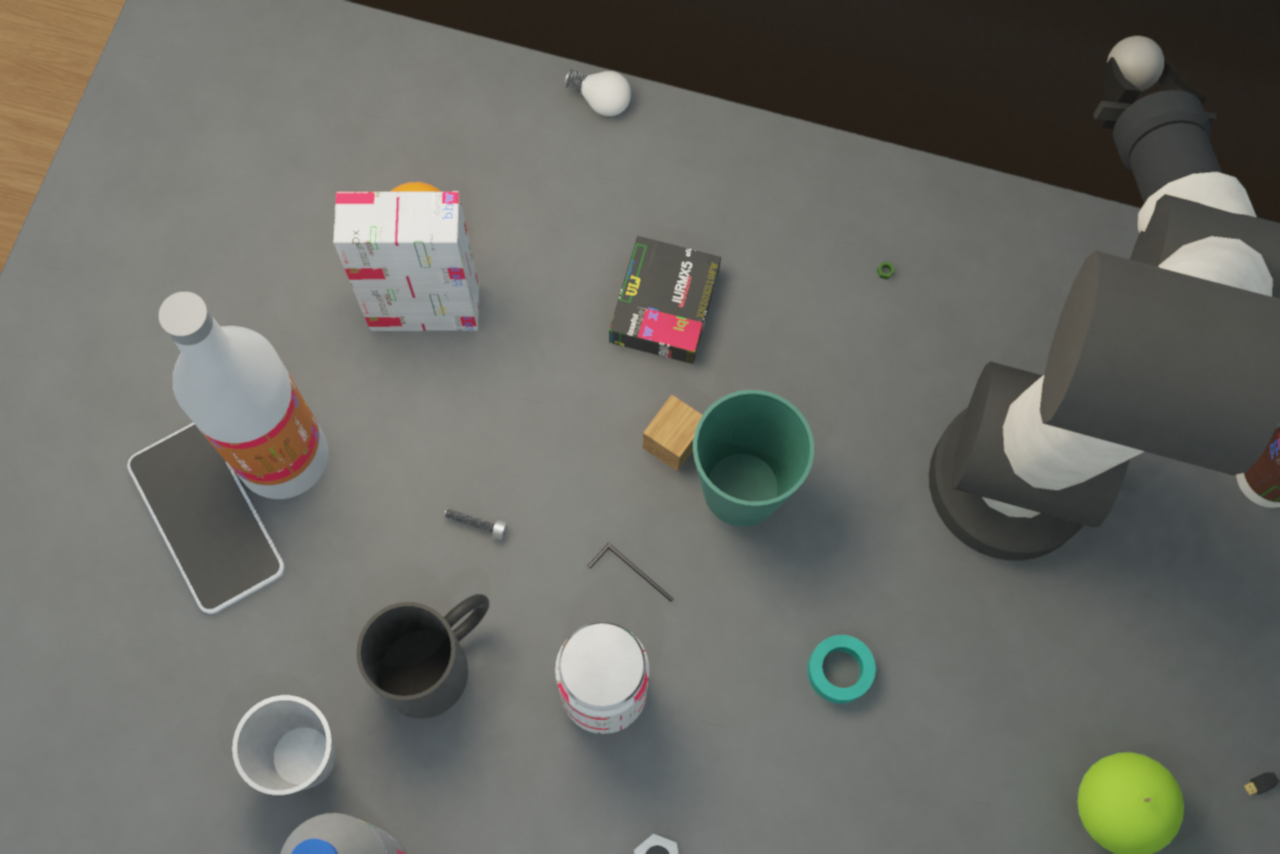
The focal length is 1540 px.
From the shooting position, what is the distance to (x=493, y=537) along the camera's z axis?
123.1 cm

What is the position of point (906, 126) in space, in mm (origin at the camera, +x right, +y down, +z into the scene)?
(270, -304, 1557)

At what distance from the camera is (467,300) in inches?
48.55

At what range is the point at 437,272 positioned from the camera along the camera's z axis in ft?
3.873

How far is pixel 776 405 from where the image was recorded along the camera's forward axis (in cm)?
116.8

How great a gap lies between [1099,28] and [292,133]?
2.319 feet

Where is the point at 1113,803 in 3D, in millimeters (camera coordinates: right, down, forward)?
(344, 274, 1117)

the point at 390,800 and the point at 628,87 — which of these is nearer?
the point at 390,800

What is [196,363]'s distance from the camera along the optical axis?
1016 millimetres

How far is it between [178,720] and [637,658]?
0.377m

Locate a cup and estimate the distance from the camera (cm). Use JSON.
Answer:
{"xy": [283, 746], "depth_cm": 118.2}

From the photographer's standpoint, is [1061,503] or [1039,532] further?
[1039,532]

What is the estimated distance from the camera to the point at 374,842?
1021mm

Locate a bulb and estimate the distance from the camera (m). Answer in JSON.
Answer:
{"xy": [601, 90], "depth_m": 1.328}

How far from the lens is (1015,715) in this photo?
1200mm

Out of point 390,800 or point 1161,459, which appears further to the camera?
point 1161,459

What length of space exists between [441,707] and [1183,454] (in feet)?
1.941

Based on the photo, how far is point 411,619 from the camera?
45.96 inches

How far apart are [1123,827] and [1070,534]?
0.228m
